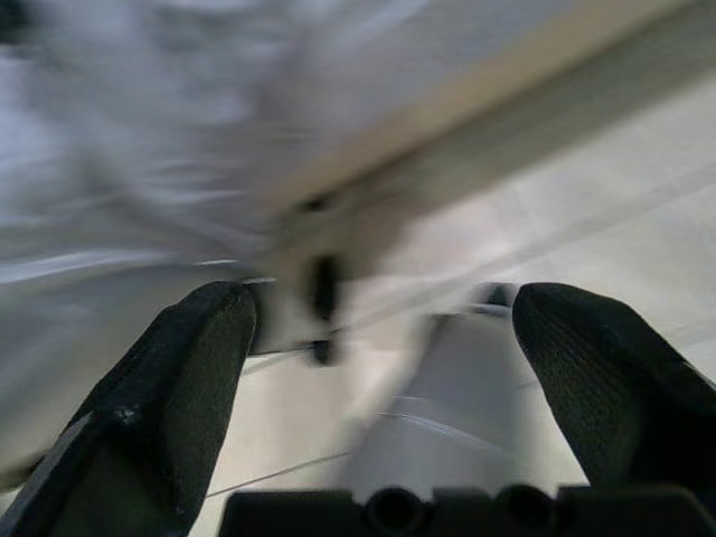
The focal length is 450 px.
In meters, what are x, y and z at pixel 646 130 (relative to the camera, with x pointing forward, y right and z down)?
(0.638, 0.406, -0.191)

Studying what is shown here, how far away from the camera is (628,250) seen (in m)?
0.63

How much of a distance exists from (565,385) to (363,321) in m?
0.67

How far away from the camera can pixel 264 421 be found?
0.79 meters

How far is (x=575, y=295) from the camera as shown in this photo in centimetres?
8.5

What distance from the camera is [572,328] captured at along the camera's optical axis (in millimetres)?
81

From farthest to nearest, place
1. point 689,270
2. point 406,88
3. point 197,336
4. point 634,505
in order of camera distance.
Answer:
point 689,270 > point 406,88 > point 197,336 > point 634,505

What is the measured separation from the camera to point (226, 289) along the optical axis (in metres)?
0.10

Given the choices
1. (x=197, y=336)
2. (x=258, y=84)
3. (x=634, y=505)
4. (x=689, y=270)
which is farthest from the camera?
(x=689, y=270)

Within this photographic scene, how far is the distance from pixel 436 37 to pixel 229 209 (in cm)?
25.0

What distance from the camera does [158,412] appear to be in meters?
0.06

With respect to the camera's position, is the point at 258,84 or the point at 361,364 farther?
the point at 361,364

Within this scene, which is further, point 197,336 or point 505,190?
point 505,190

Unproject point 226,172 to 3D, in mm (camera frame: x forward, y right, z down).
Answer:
(393, -114, -80)

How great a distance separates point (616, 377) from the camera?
6.8 centimetres

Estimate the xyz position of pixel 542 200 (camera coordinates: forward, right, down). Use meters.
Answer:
(0.669, 0.271, -0.096)

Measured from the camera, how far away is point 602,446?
2.86 inches

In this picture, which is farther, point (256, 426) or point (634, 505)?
point (256, 426)

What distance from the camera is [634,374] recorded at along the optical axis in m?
0.07

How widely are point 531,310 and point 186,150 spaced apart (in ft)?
1.09

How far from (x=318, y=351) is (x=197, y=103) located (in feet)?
1.66

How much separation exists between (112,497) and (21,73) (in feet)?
1.24

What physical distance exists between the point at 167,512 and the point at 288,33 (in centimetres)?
35.7
